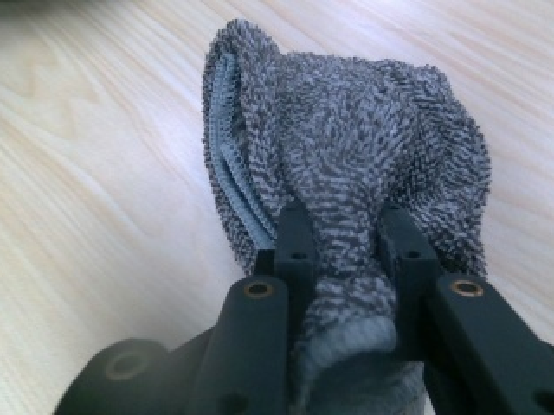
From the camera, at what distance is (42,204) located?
18.5 cm

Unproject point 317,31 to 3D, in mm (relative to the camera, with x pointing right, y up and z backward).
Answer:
(24, 101, -214)

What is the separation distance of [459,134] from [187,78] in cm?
15.2

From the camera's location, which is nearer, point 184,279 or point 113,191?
point 184,279

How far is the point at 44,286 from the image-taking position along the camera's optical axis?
16.8 centimetres

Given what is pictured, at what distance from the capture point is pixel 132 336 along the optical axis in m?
0.16

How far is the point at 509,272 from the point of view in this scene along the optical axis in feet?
0.50

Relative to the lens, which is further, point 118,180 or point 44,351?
point 118,180

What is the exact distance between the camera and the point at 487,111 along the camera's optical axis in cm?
18.3

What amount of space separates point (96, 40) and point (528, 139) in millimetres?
242

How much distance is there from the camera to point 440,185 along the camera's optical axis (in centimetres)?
10.1

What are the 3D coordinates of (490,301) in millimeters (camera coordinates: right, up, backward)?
(37, -16, -62)

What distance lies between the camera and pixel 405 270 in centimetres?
7.2

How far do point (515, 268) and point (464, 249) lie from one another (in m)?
0.08

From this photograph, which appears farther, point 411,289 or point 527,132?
point 527,132

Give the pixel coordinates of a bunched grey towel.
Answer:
(355, 147)

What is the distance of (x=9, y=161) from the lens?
196mm

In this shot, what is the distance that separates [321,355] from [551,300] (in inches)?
5.19
